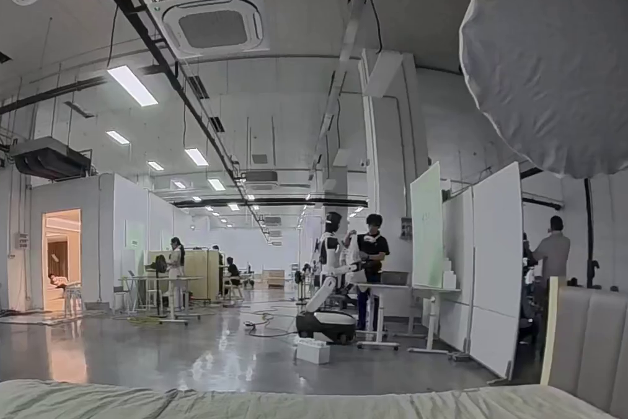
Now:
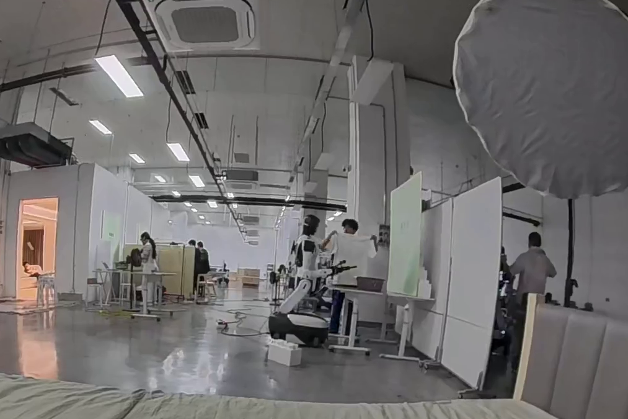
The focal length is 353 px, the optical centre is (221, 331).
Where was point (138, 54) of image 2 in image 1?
[149, 63]
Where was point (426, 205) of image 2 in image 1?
[446, 195]
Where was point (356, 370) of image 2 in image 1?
[385, 366]
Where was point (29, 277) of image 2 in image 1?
[56, 289]
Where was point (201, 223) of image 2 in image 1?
[224, 227]
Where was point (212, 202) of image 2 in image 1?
[233, 205]
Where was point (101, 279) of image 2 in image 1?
[128, 287]
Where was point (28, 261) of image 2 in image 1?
[53, 273]
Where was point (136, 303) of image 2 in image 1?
[163, 309]
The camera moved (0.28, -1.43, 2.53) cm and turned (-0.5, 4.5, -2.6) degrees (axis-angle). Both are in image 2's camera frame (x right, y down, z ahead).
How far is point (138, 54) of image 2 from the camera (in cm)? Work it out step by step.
Same point in image 1: (149, 63)
Lens distortion: too large to triangulate
Estimated depth ≈ 381.3 cm
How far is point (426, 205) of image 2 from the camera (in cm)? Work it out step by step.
Same point in image 1: (446, 195)
Lens distortion: too large to triangulate
Estimated depth ≈ 367.7 cm
